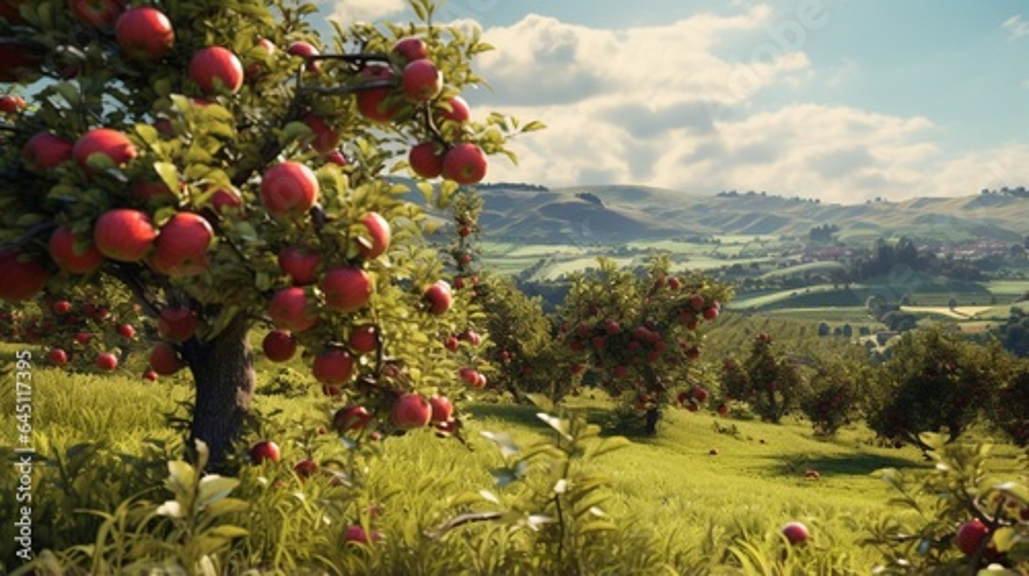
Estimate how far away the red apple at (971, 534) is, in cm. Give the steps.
Opposite edges: (980, 520), (961, 552)
Actual size ≈ 17.5 cm
Apparent size = √((980 − 961)² + (552 − 520)²) = 37 px
Focal length ≈ 650 px
Distance = focal length × actual size / apparent size = 650 × 17.5 / 37 = 307.4 cm
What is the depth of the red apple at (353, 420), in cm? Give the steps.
Opposite edges: (331, 421), (370, 416)
Actual size ≈ 26.0 cm
Apparent size = √((370 − 331)² + (421 − 416)²) = 39 px
Distance = focal length × actual size / apparent size = 650 × 26.0 / 39 = 433.3 cm
